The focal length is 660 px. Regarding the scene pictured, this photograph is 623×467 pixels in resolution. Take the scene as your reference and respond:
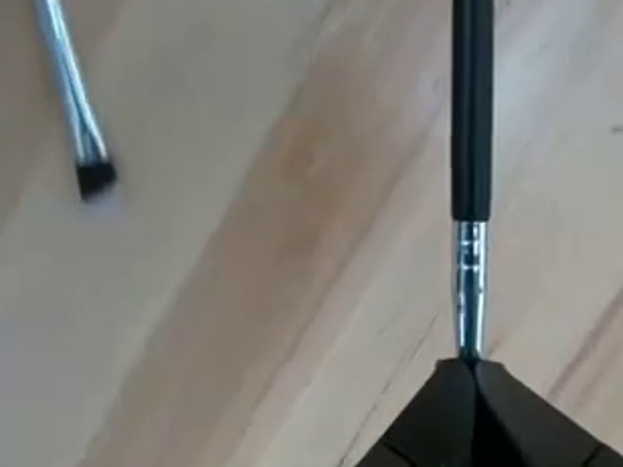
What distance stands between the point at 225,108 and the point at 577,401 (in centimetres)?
13.5

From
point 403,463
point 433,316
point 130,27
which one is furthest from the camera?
point 433,316

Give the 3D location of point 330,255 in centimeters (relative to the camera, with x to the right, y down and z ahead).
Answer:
(0.6, 0.6, 18.0)

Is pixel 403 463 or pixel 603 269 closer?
pixel 403 463

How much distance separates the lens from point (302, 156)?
174 mm

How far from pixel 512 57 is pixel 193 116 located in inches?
3.28

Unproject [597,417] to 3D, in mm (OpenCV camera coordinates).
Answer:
(91, 59, 196)

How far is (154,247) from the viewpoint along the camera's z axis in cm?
17.6

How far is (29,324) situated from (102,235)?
0.099 ft

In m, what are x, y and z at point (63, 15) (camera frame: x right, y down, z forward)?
(-0.055, -0.049, 0.163)

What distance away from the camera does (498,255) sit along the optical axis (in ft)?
0.598

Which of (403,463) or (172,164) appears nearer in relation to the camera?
(403,463)

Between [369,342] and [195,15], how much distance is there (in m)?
0.095

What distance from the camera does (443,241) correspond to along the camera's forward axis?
181mm

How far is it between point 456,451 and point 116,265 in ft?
0.413

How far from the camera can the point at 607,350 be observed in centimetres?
19.1

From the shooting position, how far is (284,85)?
169 mm

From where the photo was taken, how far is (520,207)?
18.0 centimetres

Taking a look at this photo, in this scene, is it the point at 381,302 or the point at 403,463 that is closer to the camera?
the point at 403,463

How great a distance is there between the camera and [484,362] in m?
0.100

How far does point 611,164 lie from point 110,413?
6.13 inches

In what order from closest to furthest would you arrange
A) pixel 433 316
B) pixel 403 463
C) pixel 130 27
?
pixel 403 463, pixel 130 27, pixel 433 316

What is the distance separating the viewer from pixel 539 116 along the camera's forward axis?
17.5 centimetres
